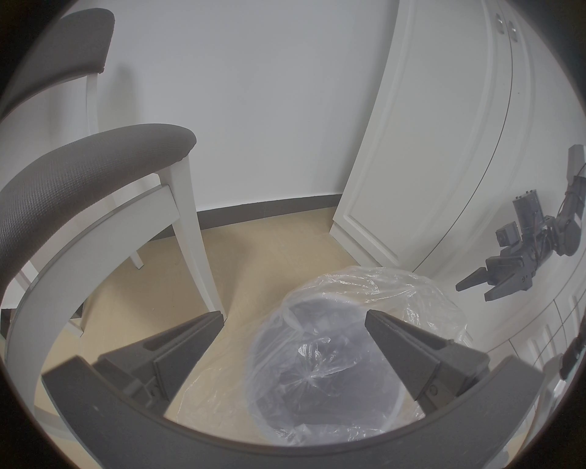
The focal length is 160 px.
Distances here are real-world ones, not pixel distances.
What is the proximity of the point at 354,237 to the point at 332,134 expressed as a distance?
0.493 metres

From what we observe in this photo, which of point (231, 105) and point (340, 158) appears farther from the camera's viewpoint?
point (340, 158)

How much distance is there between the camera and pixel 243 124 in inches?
18.09

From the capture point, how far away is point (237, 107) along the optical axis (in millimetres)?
411

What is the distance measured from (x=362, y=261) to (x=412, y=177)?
1.248ft

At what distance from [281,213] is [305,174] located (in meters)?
0.233

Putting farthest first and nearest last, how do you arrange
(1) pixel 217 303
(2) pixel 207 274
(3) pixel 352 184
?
(3) pixel 352 184, (1) pixel 217 303, (2) pixel 207 274

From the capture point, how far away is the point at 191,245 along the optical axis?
187 millimetres

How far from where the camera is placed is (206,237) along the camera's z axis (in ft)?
1.966

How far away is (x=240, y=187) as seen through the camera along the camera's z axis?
0.615 metres

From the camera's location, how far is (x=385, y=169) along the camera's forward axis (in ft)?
1.473

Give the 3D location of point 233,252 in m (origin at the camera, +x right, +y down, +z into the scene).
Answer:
(-0.222, 0.069, 0.570)

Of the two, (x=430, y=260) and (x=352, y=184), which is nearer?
(x=430, y=260)

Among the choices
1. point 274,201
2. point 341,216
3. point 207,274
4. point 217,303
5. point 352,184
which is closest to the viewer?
point 207,274

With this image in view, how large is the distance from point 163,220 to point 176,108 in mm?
451

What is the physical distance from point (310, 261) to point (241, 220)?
0.370m

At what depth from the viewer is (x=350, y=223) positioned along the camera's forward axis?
62.8 centimetres

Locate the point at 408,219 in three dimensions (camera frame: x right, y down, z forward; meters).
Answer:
(0.363, -0.045, 0.424)

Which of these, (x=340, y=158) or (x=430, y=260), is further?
(x=340, y=158)

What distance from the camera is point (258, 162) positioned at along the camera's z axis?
584 mm

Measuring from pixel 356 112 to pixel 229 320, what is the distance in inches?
39.65

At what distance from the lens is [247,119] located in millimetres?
454

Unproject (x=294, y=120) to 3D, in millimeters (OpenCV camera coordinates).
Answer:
(11, -445, 536)
